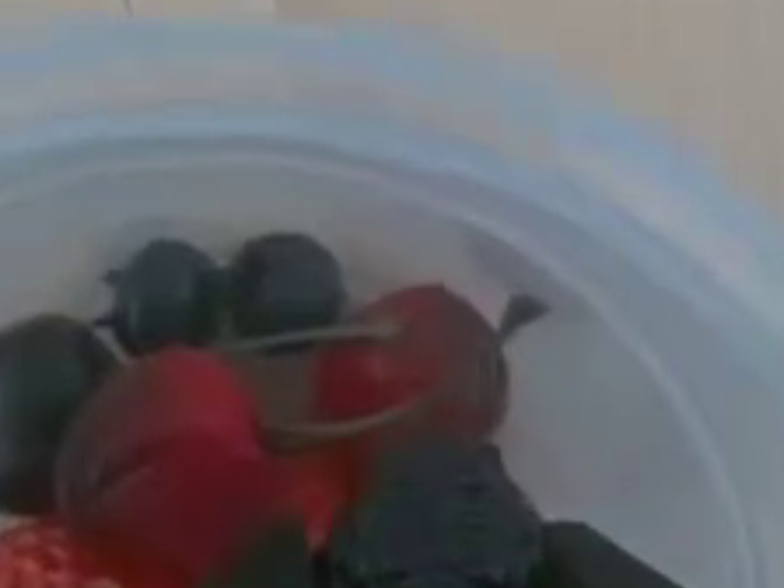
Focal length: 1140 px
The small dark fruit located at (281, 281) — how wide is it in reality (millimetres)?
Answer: 14 mm
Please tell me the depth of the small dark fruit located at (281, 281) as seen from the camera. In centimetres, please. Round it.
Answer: 14 cm
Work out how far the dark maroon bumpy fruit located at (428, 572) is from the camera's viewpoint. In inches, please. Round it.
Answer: 4 in
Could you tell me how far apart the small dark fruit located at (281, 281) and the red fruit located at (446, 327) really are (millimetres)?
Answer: 21 mm
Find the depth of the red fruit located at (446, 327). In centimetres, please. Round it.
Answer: 14 cm
